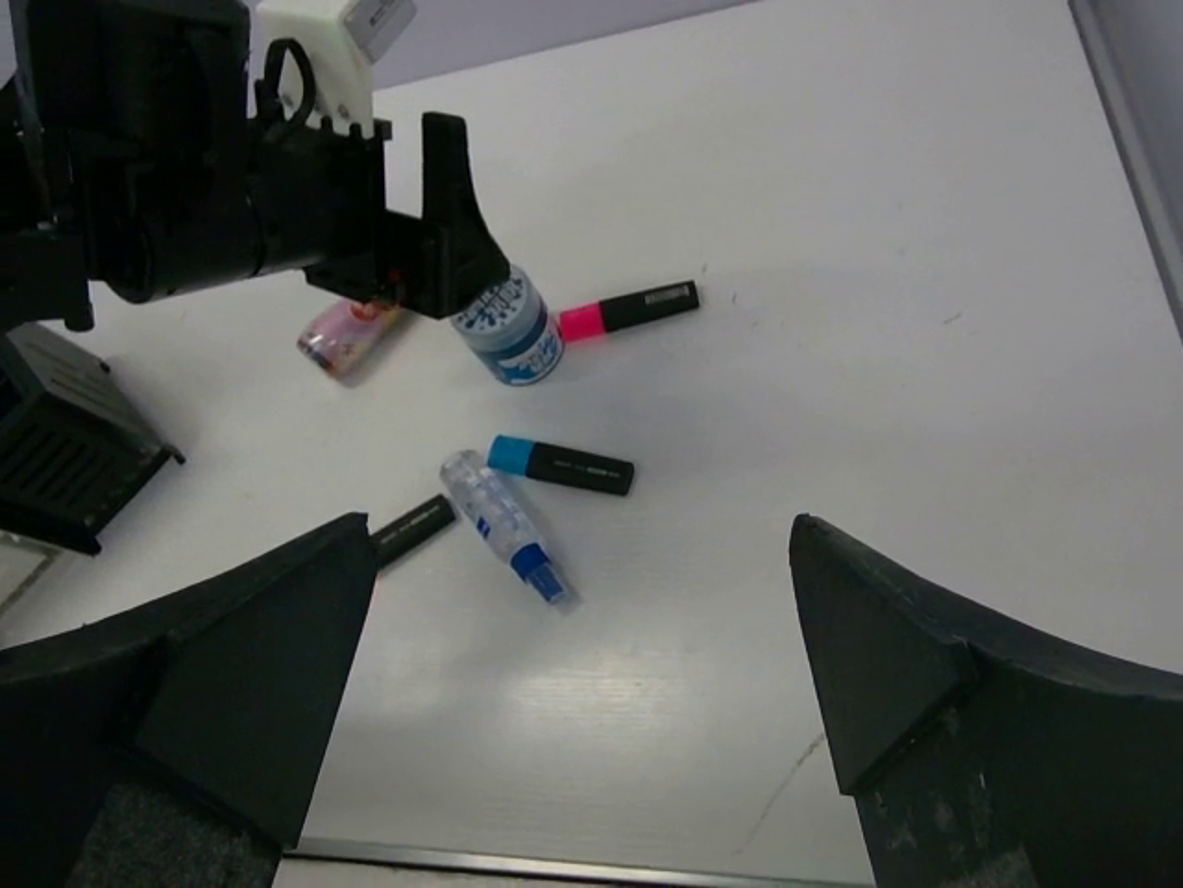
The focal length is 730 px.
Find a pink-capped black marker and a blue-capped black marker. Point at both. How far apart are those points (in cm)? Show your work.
Pink-capped black marker: pixel (634, 309), depth ~ 53.7 cm
Blue-capped black marker: pixel (540, 461), depth ~ 50.3 cm
Offset across the image ~ 12.9 cm
Depth offset = 53.7 - 50.3 = 3.4 cm
Straight-line distance = sqrt(offset across the image**2 + depth offset**2) = sqrt(12.9**2 + 3.4**2) = 13.3 cm
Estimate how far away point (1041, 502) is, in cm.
41.7
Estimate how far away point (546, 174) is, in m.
0.642
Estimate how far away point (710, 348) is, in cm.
52.2
